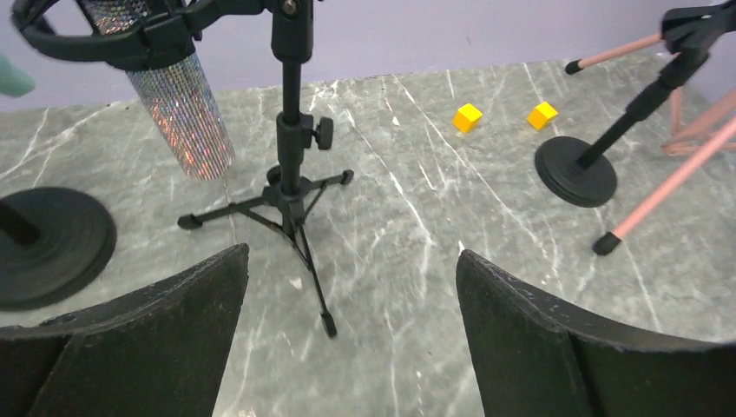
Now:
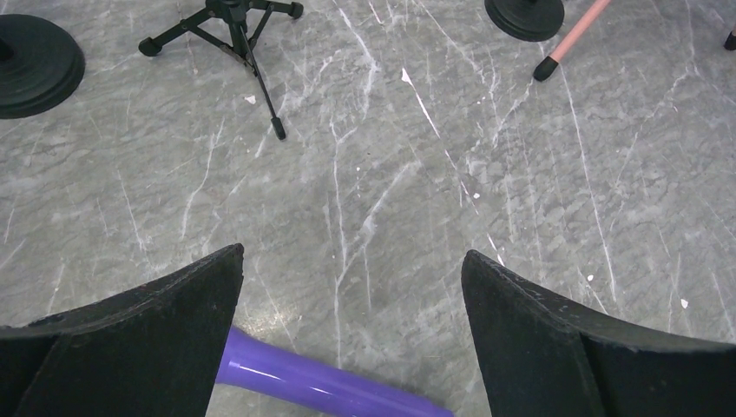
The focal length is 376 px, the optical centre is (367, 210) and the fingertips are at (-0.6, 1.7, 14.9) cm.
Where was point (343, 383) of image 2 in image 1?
out of view
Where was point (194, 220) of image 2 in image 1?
out of view
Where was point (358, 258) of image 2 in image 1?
out of view
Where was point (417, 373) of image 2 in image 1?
out of view
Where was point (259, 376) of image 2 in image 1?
out of view
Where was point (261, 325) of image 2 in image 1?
out of view
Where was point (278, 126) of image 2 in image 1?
[328, 322]
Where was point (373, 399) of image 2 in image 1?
out of view
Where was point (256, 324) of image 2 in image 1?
out of view
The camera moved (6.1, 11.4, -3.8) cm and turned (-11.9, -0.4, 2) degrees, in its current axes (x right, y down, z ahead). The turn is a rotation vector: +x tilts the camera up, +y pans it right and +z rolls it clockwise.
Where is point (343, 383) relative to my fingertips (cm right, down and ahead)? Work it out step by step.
In image 1: out of view, so can't triangulate
Depth ≈ 28.5 cm
Right of the camera = (x - centre x) * depth / focal length = (343 - 367) * 28.5 / 376 = -1.8 cm
Down from the camera = (y - centre y) * depth / focal length = (383 - 210) * 28.5 / 376 = 13.1 cm
From the fingertips = (right, down, depth) - fingertips = (-1.8, 13.1, 28.5) - (-0.6, 1.7, 14.9) = (-1.2, 11.4, 13.6) cm
Between the fingers? no
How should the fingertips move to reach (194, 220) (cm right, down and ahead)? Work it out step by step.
In image 1: out of view, so can't triangulate
Depth ≈ 34.2 cm
Right of the camera = (x - centre x) * depth / focal length = (194 - 367) * 34.2 / 376 = -15.7 cm
Down from the camera = (y - centre y) * depth / focal length = (220 - 210) * 34.2 / 376 = 0.9 cm
From the fingertips = (right, down, depth) - fingertips = (-15.7, 0.9, 34.2) - (-0.6, 1.7, 14.9) = (-15.1, -0.8, 19.3) cm
Between the fingers? no
